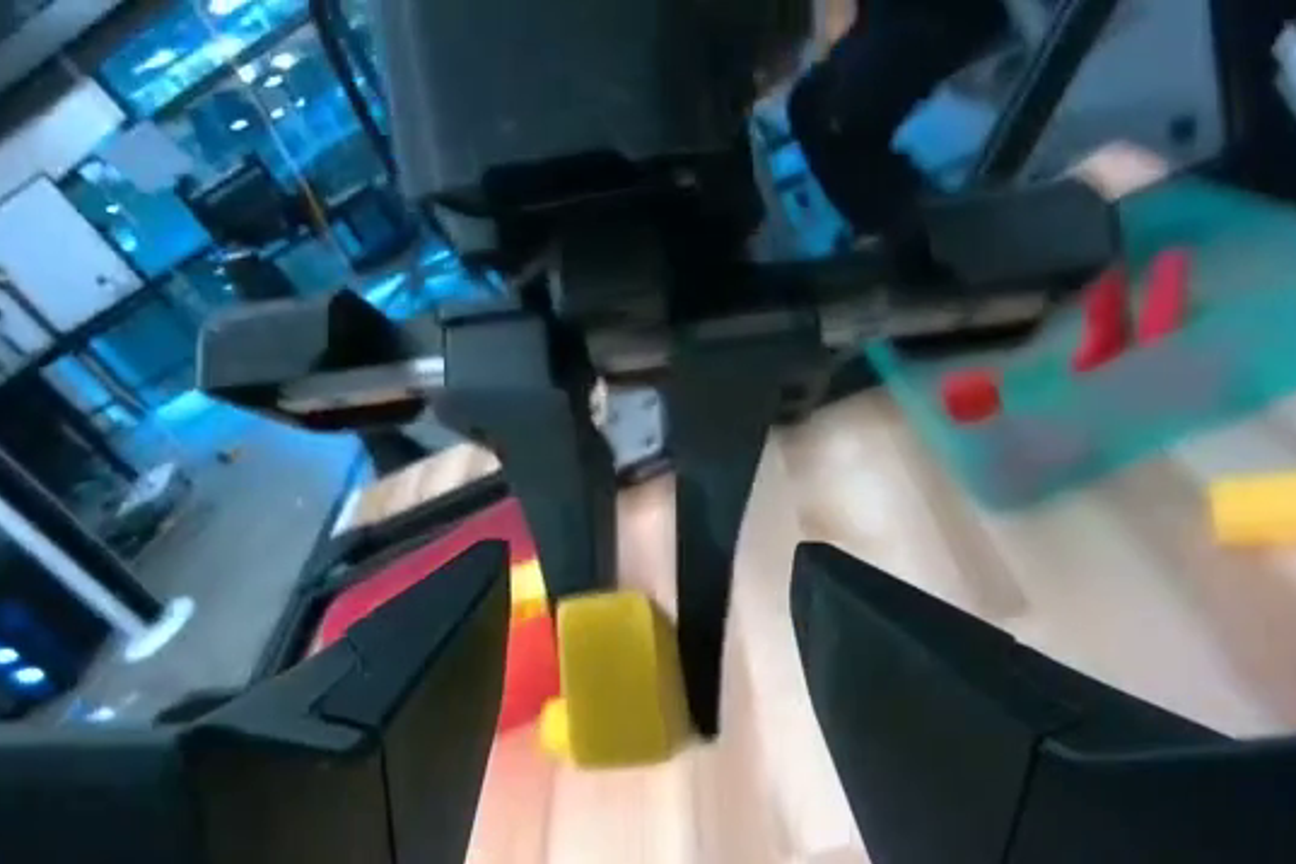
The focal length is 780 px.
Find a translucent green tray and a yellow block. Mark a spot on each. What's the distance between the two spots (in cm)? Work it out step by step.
Translucent green tray: at (1080, 423), depth ≈ 35.3 cm
Yellow block: at (1280, 508), depth ≈ 30.5 cm
Difference in the image plane ≈ 6.0 cm
Depth difference = 35.3 − 30.5 = 4.8 cm
Straight-line distance = √(difference in the image plane² + depth difference²) = √(6.0² + 4.8²) = 7.7 cm
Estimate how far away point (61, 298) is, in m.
3.644
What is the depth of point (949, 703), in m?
0.069
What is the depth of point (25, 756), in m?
0.035
